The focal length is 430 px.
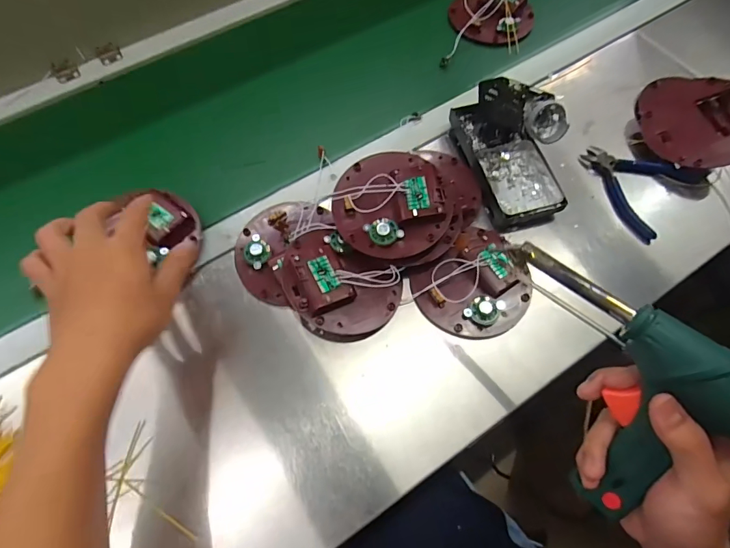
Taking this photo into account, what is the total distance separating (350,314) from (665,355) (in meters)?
0.250

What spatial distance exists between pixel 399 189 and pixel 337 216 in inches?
2.74

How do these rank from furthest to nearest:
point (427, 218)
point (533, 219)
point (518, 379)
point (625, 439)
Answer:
point (518, 379), point (533, 219), point (427, 218), point (625, 439)

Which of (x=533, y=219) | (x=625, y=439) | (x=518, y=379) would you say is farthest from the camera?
(x=518, y=379)

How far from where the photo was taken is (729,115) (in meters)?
0.517

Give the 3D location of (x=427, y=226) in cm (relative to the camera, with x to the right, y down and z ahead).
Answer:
(6.2, -4.7, 42.6)

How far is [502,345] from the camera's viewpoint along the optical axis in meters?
0.540

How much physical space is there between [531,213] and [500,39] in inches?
12.32

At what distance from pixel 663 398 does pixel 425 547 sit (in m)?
0.329

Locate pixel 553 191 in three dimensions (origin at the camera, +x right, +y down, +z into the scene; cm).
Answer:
(21.6, -9.4, 49.0)

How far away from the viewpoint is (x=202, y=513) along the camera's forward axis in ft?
1.459

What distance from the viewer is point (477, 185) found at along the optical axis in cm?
49.4

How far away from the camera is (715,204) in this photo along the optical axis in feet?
1.665

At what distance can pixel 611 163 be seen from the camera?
509 millimetres

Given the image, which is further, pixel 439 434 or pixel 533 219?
pixel 439 434

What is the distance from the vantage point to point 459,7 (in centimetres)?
63.8

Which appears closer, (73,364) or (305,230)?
(73,364)

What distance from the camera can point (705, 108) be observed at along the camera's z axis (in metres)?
0.530

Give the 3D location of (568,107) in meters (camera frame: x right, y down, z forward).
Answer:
(0.276, -0.225, 0.578)

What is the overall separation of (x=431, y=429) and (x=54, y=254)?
0.447 m

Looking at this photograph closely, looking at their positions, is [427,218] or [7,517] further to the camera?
[427,218]

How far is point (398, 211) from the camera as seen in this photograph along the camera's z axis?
43.0 cm

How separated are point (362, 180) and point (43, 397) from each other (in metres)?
0.329
